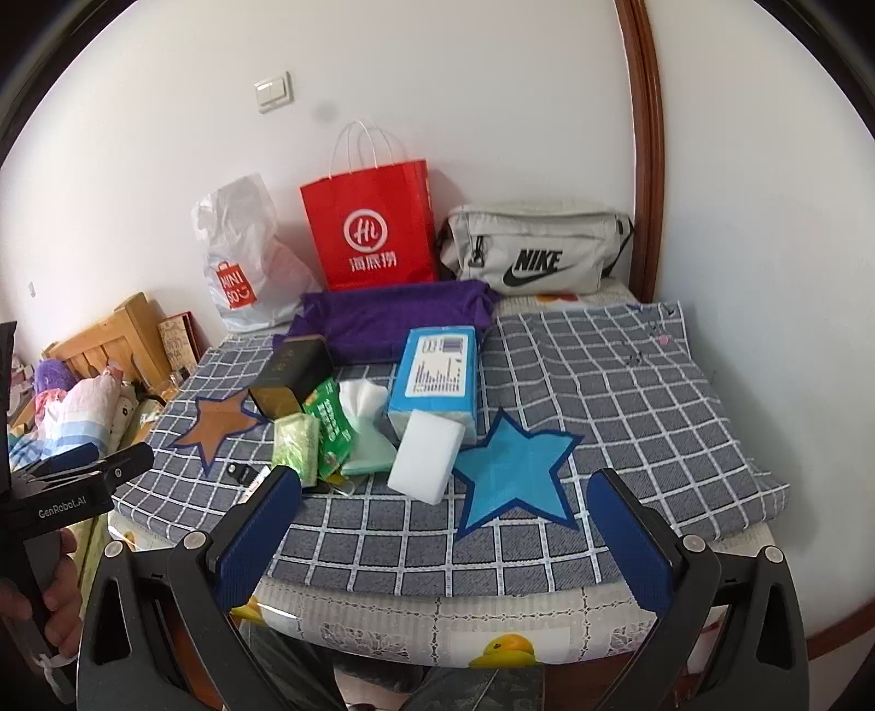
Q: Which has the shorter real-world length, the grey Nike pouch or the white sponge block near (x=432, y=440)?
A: white sponge block
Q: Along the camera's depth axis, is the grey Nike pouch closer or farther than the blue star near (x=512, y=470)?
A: farther
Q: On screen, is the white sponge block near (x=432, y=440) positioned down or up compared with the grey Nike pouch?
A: down
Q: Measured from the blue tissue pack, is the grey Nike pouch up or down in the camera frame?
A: up
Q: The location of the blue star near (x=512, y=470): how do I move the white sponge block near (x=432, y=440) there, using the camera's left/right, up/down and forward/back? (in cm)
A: right: 7.9, down: 3.6, forward: 2.2
